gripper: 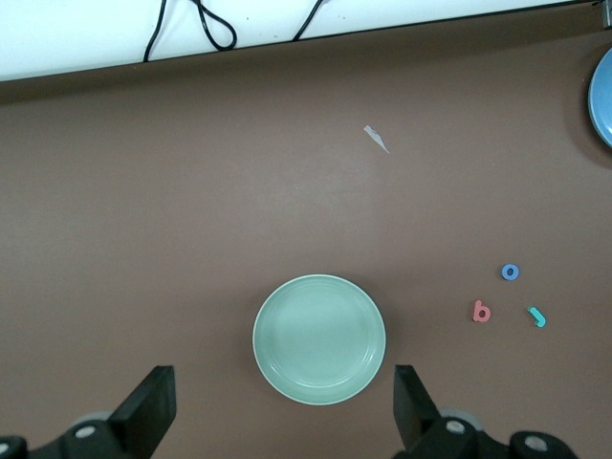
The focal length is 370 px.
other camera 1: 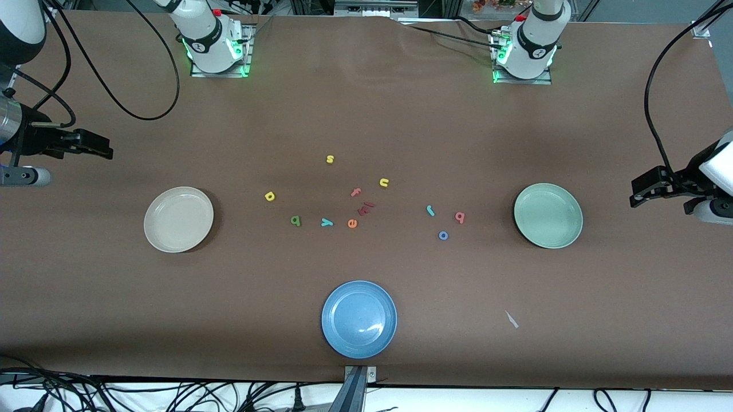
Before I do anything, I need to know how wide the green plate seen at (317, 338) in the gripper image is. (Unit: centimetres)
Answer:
About 19.9cm.
